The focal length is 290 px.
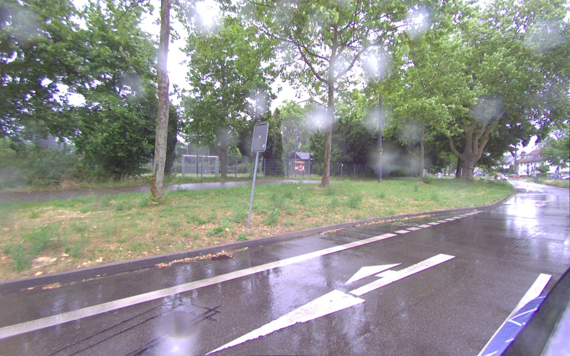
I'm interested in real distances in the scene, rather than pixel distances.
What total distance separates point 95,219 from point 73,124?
9.66 m

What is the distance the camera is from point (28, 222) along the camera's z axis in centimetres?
585

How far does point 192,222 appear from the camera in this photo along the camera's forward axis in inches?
271

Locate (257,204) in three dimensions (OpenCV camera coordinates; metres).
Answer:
(-0.73, 0.89, 9.06)

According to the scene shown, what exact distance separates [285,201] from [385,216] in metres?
3.43

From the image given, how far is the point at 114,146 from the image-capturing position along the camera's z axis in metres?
13.9

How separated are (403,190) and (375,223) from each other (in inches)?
312

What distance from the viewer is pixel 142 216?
694 centimetres

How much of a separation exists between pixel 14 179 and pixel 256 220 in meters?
10.4

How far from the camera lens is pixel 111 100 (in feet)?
47.3

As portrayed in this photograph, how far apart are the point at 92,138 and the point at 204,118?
7.30 meters

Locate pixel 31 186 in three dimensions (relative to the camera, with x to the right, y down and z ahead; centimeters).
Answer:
(-966, 43, 1138)

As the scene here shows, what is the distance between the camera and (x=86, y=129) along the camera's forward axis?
1366 cm

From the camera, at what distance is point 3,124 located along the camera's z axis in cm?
1345

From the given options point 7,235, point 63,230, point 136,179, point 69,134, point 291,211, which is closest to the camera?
point 7,235

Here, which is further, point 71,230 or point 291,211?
point 291,211

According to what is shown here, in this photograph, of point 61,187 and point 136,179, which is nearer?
point 61,187

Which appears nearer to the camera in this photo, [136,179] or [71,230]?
[71,230]

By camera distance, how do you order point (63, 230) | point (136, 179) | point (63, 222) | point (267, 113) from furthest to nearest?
point (267, 113) > point (136, 179) > point (63, 222) > point (63, 230)

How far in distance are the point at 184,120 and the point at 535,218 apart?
1810 centimetres

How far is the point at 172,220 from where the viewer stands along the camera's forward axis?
22.2 feet

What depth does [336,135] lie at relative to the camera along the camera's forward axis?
28.9 m

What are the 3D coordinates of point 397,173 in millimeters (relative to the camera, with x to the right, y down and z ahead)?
(16555, -206, 41837)
